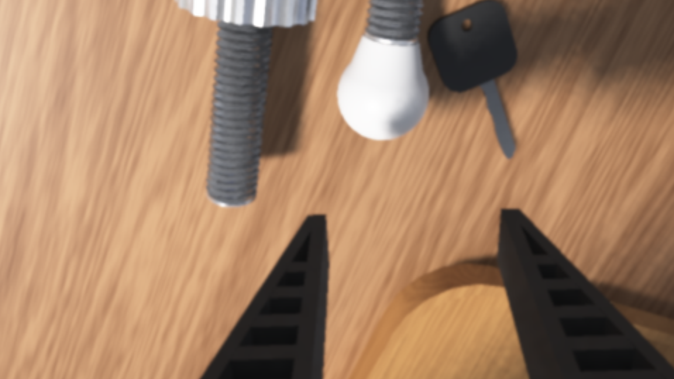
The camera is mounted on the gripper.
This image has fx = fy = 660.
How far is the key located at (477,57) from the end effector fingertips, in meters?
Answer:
roughly 0.078 m
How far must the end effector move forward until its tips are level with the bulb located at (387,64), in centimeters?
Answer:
Roughly 4.4 cm.
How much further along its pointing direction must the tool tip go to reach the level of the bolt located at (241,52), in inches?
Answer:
1.4 in.
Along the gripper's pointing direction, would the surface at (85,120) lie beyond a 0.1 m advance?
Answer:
No.
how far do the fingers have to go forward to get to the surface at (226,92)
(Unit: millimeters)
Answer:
Roughly 33 mm ahead of the tips.
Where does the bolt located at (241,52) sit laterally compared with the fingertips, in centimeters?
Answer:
For the bolt located at (241,52): 4.6 cm left.
